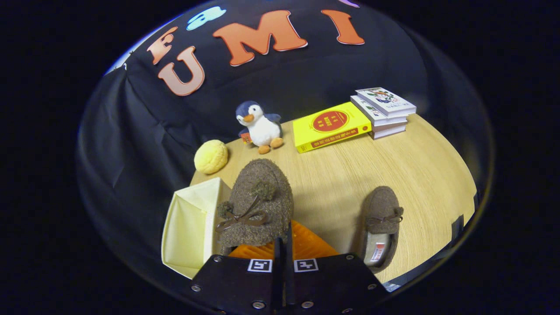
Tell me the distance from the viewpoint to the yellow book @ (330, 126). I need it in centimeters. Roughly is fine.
46 centimeters or so.
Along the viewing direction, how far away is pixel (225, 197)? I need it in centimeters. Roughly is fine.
Estimated at 27 centimeters.
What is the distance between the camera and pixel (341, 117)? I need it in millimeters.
I'd say 466 millimeters.
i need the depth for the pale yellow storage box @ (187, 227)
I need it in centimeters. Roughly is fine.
Estimated at 32 centimeters.
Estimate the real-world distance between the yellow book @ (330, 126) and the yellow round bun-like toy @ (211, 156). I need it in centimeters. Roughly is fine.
It's about 49 centimeters.
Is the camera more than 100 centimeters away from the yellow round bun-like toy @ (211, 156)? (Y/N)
N
